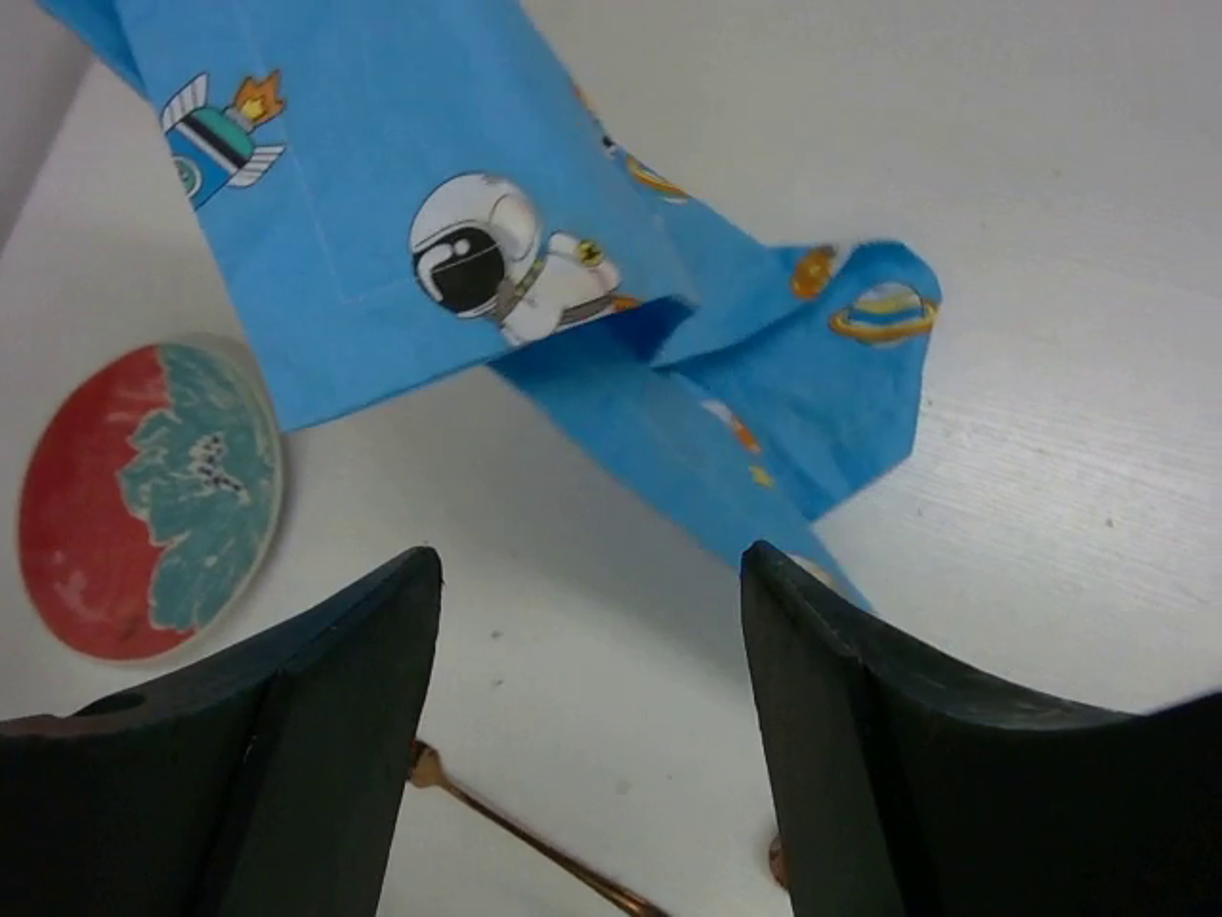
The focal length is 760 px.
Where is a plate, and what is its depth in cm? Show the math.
Pixel: (155, 482)
Edges: (149, 346), (149, 658)
Span in the image = 658 - 346 = 312 px
Physical span: about 21.4 cm
Depth = focal length * physical span / span in the image = 760 * 21.4 / 312 = 52.1 cm
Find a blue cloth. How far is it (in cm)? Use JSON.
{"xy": [422, 211], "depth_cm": 22.3}
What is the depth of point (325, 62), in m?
0.222
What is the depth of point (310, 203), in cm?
22.2
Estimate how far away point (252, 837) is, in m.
0.074
